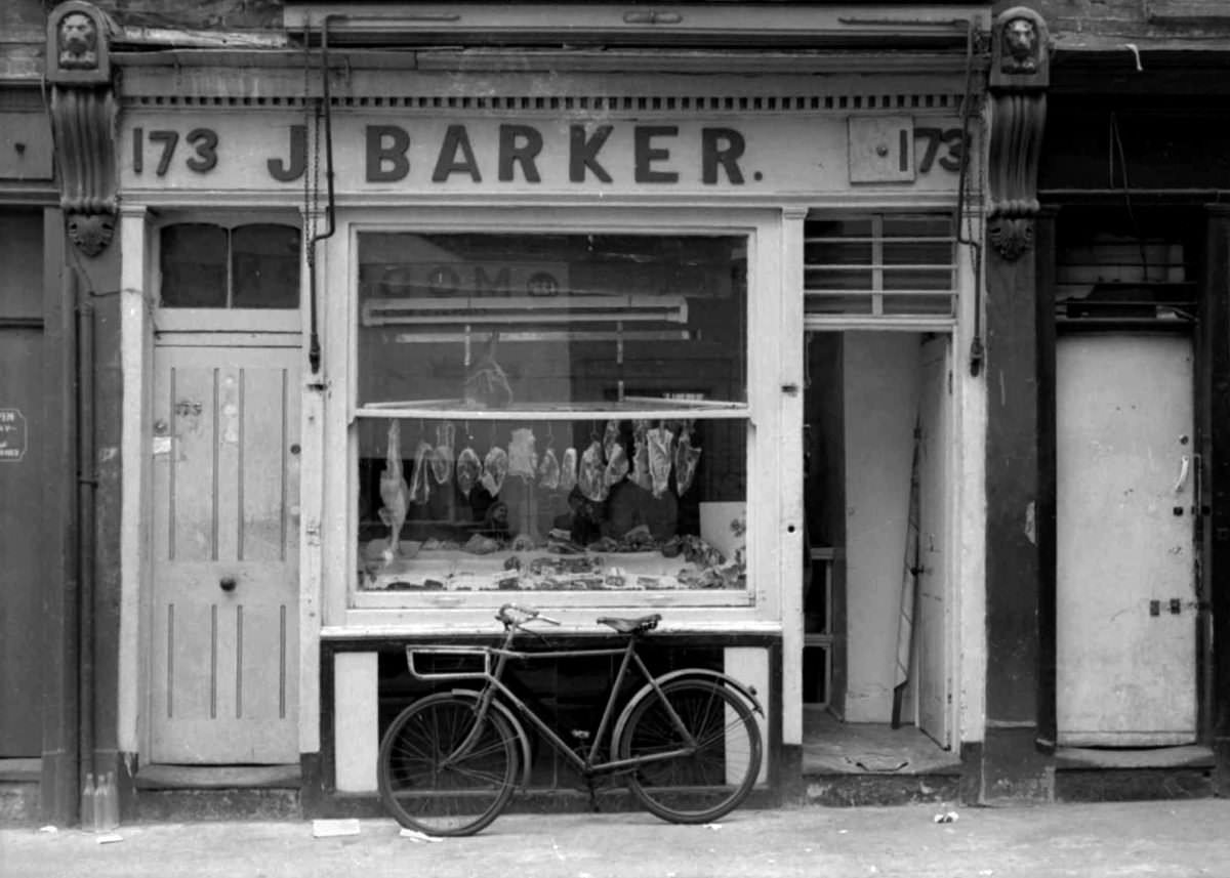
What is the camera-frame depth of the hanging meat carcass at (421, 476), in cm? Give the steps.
Edges: (423, 441), (419, 504)
True span across the view ≈ 36.5 cm
Span in the image = √((423 - 419)² + (504 - 441)²) = 63 px
Focal length ≈ 1510 px
Distance = focal length × true span / span in the image = 1510 × 36.5 / 63 = 874.8 cm
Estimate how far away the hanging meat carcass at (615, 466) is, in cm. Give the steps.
Edges: (619, 442), (613, 486)
True span across the view ≈ 26.0 cm
Span in the image = √((619 - 613)² + (486 - 442)²) = 44 px
Distance = focal length × true span / span in the image = 1510 × 26.0 / 44 = 892.3 cm
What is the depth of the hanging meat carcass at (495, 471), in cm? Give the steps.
Edges: (499, 447), (490, 495)
True span across the view ≈ 28.4 cm
Span in the image = √((499 - 490)² + (495 - 447)²) = 49 px
Distance = focal length × true span / span in the image = 1510 × 28.4 / 49 = 875.2 cm
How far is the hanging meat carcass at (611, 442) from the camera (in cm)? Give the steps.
Edges: (616, 419), (607, 460)
True span across the view ≈ 24.6 cm
Span in the image = √((616 - 607)² + (460 - 419)²) = 42 px
Distance = focal length × true span / span in the image = 1510 × 24.6 / 42 = 884.4 cm
